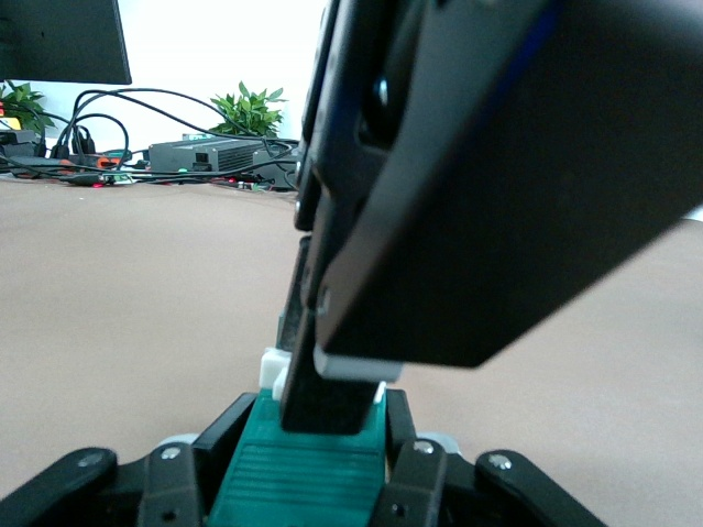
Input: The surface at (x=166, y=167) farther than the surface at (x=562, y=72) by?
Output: 0.659 m
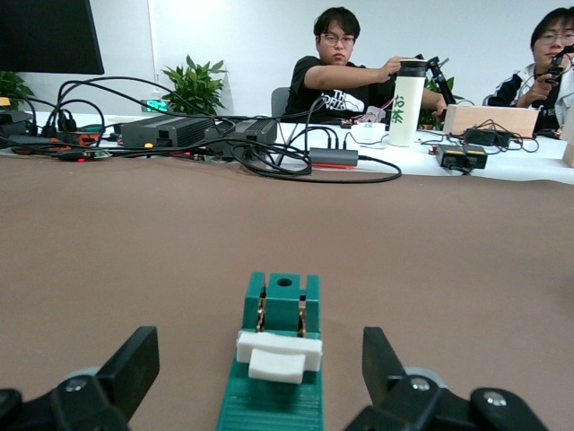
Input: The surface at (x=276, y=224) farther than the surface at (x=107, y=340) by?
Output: 0.177 m
